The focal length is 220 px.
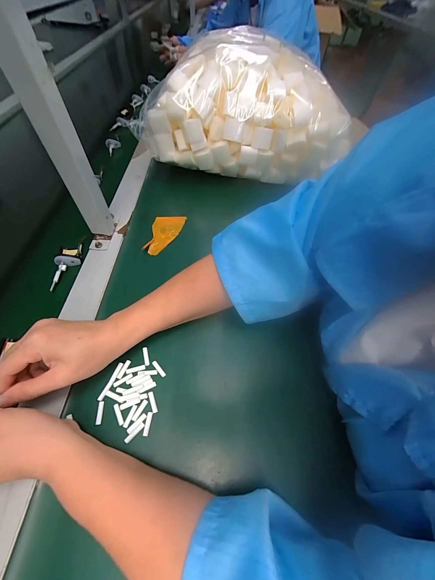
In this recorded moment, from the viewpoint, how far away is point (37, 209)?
42.23 inches

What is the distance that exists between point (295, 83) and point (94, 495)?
0.615 m

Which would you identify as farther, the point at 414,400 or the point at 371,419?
the point at 371,419

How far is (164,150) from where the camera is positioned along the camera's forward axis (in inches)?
17.67

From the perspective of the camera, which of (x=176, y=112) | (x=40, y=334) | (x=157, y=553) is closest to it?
(x=157, y=553)

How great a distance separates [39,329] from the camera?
8.45 inches

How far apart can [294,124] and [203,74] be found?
179 mm

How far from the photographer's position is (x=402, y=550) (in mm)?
112

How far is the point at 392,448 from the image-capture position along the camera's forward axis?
0.169 metres

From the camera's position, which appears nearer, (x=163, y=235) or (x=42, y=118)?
(x=42, y=118)

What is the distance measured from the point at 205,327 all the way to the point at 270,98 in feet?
1.332

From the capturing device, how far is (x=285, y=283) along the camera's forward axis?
0.835 ft

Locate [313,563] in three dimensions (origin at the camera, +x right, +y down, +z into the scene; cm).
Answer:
(6.2, 17.6, 14.4)

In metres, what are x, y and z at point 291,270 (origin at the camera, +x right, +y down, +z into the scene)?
(0.081, -0.022, 0.247)

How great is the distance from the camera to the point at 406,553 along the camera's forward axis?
11.0 centimetres

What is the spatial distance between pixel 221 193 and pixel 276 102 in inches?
7.18

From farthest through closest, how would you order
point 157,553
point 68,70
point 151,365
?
point 68,70 → point 151,365 → point 157,553

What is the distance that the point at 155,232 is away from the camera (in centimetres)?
40.3

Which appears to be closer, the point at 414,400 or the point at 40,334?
the point at 414,400

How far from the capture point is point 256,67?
0.399 metres

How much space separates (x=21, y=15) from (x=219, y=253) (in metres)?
0.281

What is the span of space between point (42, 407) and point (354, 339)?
13.21 inches

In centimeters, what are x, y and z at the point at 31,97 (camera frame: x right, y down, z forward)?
(-19.0, -19.7, 23.0)
